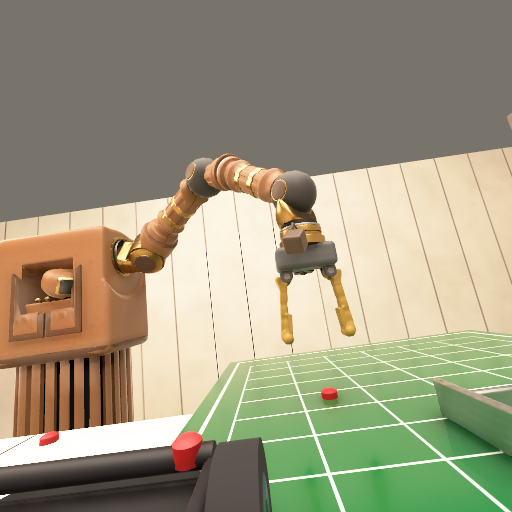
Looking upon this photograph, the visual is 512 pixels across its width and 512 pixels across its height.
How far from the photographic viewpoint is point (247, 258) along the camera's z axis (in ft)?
5.94

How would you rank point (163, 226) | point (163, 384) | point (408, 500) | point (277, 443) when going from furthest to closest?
point (163, 384) > point (163, 226) > point (277, 443) > point (408, 500)

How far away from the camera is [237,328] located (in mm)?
1716

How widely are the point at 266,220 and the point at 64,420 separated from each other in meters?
1.50

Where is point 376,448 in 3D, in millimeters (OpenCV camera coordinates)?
(105, 168, 225)

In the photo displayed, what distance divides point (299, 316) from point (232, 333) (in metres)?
0.46

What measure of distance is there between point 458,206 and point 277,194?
2017mm

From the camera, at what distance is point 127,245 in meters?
0.80

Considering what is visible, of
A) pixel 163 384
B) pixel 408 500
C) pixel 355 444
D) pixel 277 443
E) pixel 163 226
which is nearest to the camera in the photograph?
pixel 408 500

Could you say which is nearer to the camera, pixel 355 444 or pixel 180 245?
pixel 355 444

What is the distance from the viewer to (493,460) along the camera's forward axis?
0.623ft

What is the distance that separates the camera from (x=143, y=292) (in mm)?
878

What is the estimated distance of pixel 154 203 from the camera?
193.0 centimetres

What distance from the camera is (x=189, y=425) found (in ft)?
1.08

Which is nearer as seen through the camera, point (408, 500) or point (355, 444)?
point (408, 500)

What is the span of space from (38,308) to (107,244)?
236 mm

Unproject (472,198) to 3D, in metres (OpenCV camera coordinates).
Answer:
(1.538, -0.408, 1.824)

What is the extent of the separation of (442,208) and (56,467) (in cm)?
225.0

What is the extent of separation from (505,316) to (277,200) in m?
2.08

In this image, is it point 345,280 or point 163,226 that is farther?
point 345,280

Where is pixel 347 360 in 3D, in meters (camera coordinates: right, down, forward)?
(0.199, 0.227, 0.557)

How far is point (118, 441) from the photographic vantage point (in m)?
0.33

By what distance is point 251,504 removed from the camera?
4.07 inches
